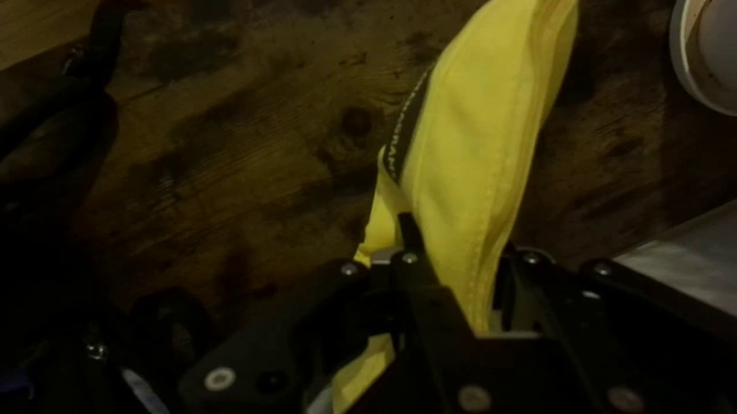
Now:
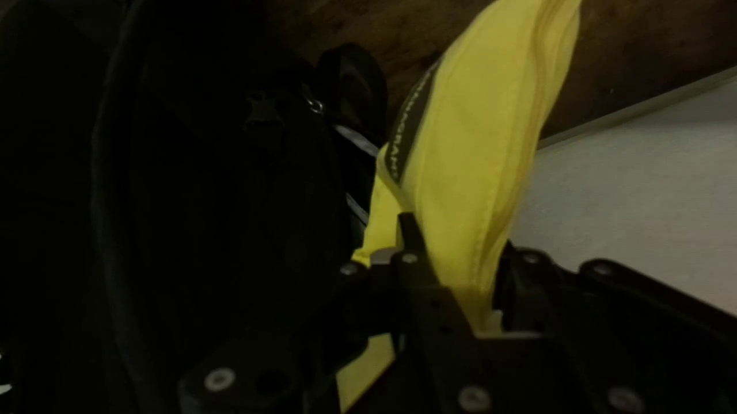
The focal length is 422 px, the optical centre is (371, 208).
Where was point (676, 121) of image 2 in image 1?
hidden
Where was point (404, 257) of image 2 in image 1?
on the gripper
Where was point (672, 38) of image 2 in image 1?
hidden
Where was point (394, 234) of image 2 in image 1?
moved
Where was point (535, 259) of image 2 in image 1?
on the gripper
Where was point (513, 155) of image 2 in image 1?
moved
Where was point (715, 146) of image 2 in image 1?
hidden
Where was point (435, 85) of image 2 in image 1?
moved
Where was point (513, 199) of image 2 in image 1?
moved
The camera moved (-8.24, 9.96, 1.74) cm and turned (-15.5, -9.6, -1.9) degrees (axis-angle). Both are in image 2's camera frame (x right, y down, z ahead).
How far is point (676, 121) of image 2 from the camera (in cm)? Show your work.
Match in image 1: hidden, so can't triangulate
Depth by eye ~ 38.0 cm
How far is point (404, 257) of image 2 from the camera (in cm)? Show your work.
Match in image 1: it moves with the camera, so can't triangulate
Depth by eye ~ 12.7 cm
